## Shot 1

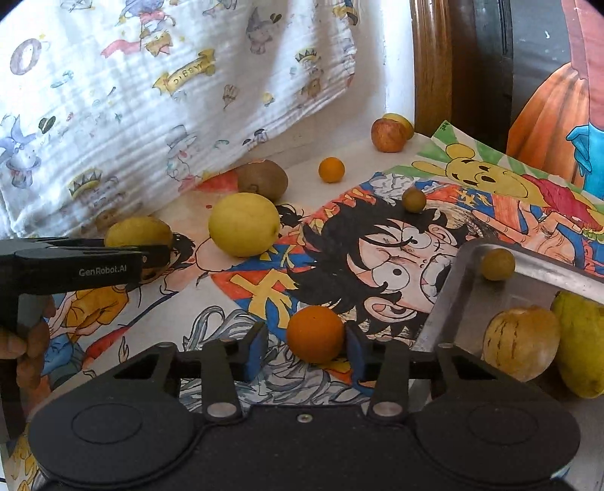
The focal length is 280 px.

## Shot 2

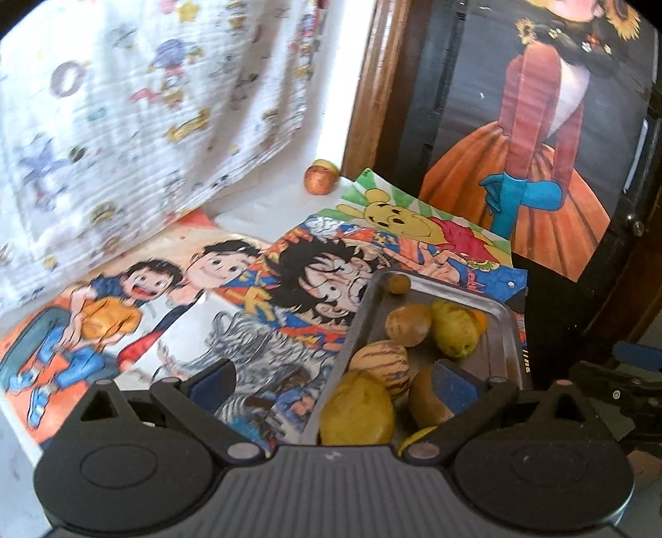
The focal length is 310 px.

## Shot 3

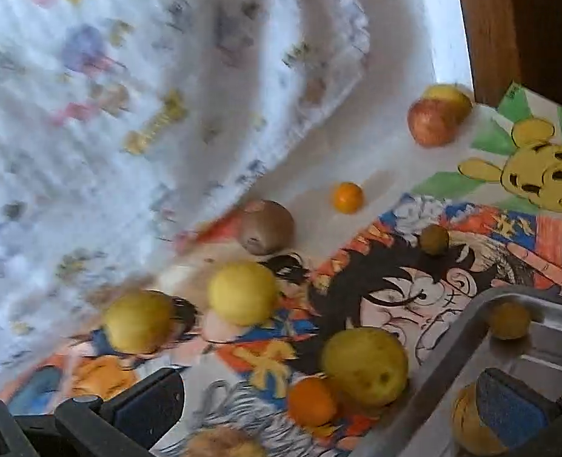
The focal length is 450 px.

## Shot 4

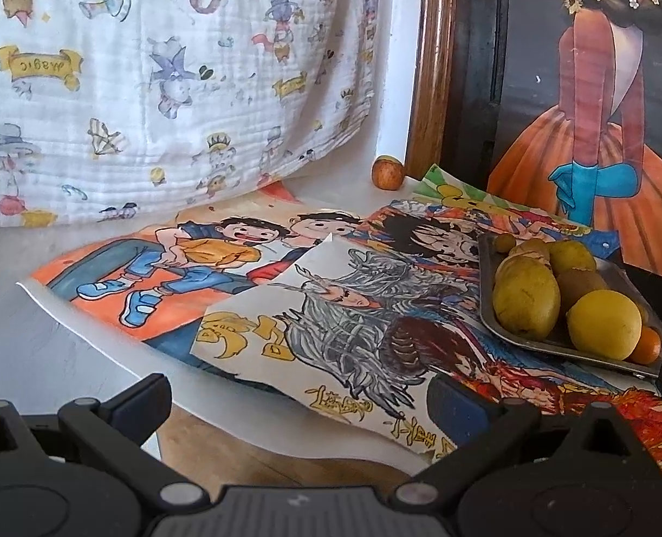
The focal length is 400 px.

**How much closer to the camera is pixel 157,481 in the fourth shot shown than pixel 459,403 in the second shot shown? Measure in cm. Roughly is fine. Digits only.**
5

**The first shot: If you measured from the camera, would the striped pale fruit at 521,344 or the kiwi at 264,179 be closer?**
striped pale fruit

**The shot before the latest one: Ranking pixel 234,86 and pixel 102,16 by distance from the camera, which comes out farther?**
pixel 234,86

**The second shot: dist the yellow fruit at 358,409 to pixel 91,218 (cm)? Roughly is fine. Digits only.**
30

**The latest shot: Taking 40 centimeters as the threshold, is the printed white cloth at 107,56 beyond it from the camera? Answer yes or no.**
No

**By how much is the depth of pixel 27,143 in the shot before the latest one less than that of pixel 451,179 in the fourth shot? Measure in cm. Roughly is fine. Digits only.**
48

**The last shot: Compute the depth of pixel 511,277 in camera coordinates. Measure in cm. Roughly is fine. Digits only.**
27

